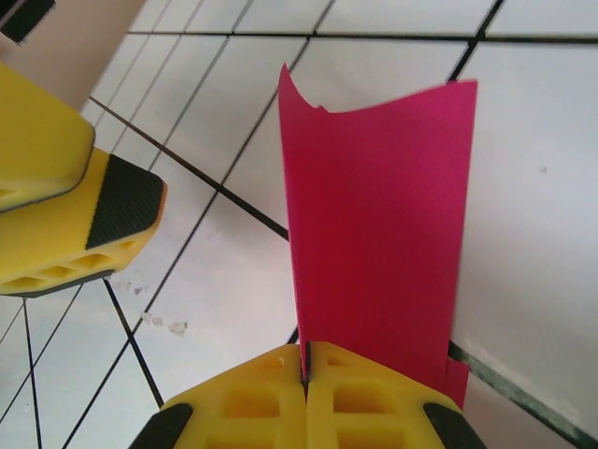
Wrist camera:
### What's the camera depth reading for the point at (110, 399), in cm? A rough figure will do. Just the number.
20

### How far does the point at (382, 50) lie from the point of view of this shot, in cm? A rough figure will do. Just the number.
17

### Please tell me the depth of the point at (245, 50) as seen from the camera. (Unit: cm) A rough figure will do. Just the number.
25

### Camera distance of the point at (233, 391), in cm? A rough figure will do. Just the number.
7

### Let me know the depth of the point at (115, 306). (Unit: cm) A rough figure will do. Just the number.
24

### I'm trying to figure out if the point at (122, 295) or the point at (563, 99) is closer to the camera. Which?
point at (563, 99)

### Estimate the real-world distance between the point at (233, 391) and the point at (563, 99). (Unit: cm) A rough figure will do. Just the number.
12

